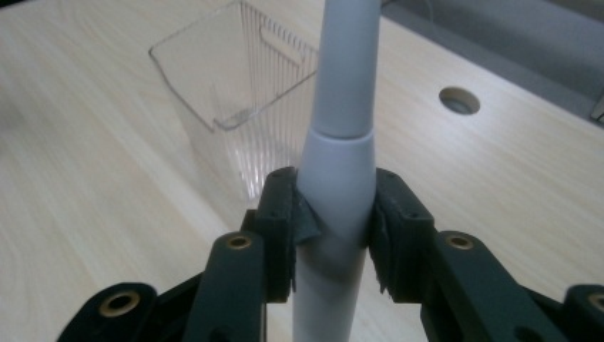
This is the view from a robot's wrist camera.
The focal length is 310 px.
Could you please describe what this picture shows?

A gripper is grasping a smooth, pale, rod-like object above a wood-grain tabletop, with an open see-through container and a round hole in the table behind it.

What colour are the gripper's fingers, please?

The gripper's fingers are black.

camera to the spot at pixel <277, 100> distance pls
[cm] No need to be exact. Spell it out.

Twenty centimetres.

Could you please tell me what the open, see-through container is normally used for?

Holding small items

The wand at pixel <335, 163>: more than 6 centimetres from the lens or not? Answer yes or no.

Yes.

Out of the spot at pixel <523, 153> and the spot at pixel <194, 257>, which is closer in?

The spot at pixel <194, 257>.

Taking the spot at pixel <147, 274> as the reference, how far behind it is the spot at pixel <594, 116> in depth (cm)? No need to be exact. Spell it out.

One hundred thirteen centimetres.

